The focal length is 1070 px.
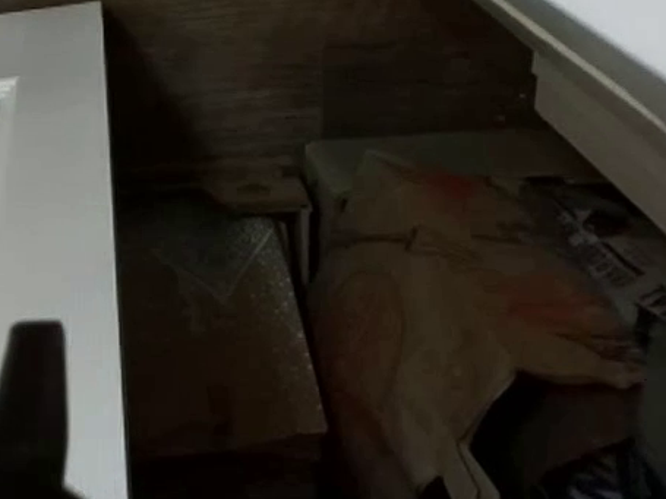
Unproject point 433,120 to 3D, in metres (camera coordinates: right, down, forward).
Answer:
(0.109, -0.145, 1.242)

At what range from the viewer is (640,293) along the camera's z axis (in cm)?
100.1

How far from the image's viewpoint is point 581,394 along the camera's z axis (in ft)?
2.641

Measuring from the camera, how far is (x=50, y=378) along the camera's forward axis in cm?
13.4

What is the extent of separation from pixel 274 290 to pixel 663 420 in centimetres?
91.1

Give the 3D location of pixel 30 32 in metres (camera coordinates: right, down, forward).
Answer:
(-0.290, -0.209, 1.001)

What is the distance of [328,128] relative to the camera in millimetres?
1216

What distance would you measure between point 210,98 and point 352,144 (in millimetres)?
167

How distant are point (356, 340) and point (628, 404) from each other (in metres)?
0.236

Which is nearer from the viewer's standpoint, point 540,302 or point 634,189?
point 540,302

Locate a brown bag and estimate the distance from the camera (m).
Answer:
[448, 321], 0.860 m

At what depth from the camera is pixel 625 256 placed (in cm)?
105.2

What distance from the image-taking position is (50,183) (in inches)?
26.93

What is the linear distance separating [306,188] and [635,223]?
33.6 cm

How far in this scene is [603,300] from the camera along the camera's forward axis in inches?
35.49

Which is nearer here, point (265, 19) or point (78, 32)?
point (78, 32)

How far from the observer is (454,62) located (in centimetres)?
121.7

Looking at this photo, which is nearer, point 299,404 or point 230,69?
point 299,404
